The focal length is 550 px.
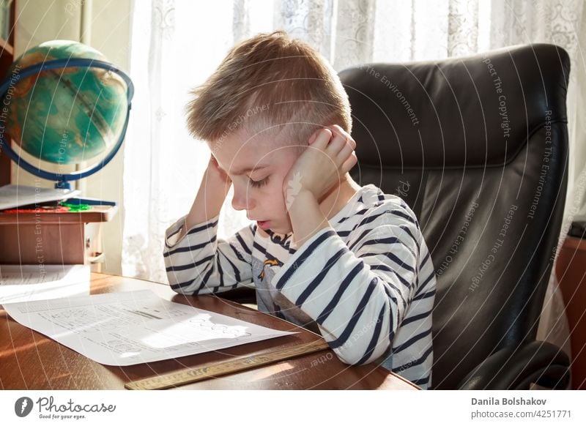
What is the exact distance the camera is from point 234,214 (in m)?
1.51

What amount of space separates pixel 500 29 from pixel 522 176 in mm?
810

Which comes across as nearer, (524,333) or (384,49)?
(524,333)

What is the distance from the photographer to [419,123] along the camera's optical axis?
93 centimetres

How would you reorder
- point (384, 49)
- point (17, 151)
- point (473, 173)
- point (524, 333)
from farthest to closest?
point (384, 49)
point (17, 151)
point (473, 173)
point (524, 333)

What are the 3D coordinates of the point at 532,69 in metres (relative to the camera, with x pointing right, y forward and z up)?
(0.34, 0.77, 0.20)

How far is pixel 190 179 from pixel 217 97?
2.71ft

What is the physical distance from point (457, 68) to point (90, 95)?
2.04 ft

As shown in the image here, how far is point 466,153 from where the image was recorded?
34.3 inches

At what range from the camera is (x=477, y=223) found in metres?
0.82

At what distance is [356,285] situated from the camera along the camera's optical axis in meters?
0.56

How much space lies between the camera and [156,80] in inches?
58.2

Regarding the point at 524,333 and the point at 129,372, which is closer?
the point at 129,372

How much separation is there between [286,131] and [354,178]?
34 centimetres

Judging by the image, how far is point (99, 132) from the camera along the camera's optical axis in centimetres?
97

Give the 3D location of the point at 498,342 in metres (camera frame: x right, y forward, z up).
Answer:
(0.25, 0.67, -0.16)

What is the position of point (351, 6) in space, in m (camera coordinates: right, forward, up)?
(0.16, 1.50, 0.57)

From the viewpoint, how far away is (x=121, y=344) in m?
0.52

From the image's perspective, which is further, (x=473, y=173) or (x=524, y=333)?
(x=473, y=173)

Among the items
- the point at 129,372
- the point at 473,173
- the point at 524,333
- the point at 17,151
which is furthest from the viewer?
the point at 17,151

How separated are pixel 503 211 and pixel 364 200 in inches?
7.8

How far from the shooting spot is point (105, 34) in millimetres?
1406

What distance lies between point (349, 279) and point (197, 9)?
118 cm
